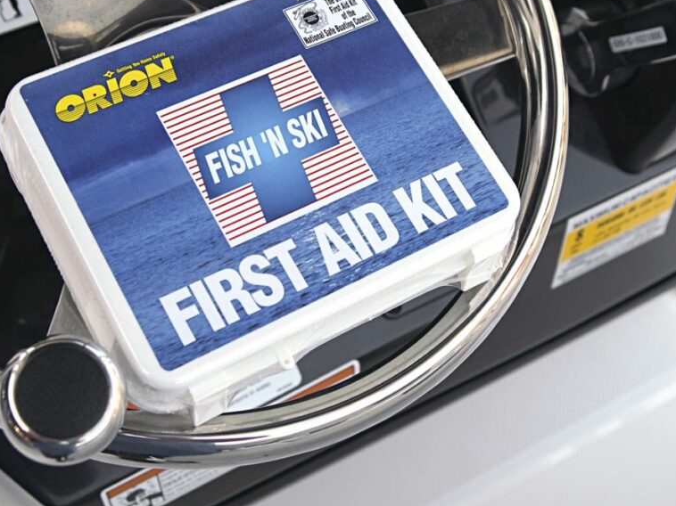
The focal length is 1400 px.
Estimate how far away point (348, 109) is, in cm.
58.7
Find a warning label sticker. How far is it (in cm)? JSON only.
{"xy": [184, 482], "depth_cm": 78.7}
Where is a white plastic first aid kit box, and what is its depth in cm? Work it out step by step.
Position in the image: (252, 186)
Edges: (43, 235), (478, 133)
Span in pixels = sqrt((478 - 43)^2 + (235 - 133)^2) = 447 px
True span ≈ 18.1 cm
Depth = focal length * true span / span in pixels = 1400 * 18.1 / 447 = 56.7 cm
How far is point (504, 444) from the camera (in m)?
0.899
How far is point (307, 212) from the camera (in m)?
0.563
